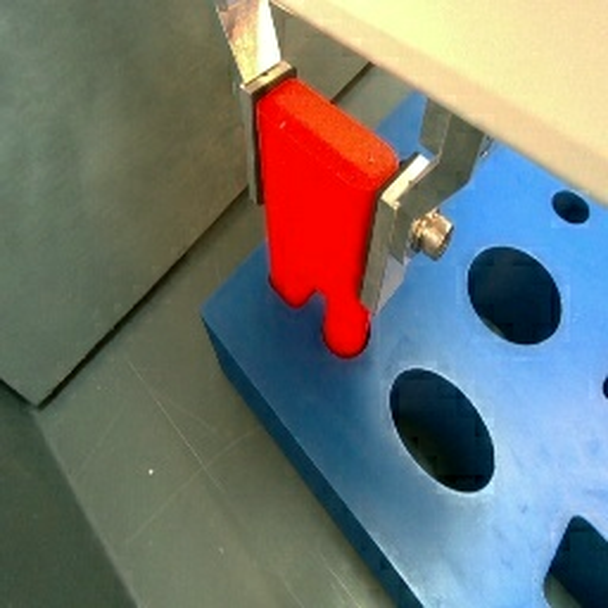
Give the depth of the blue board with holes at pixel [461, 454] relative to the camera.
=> 7.2 inches
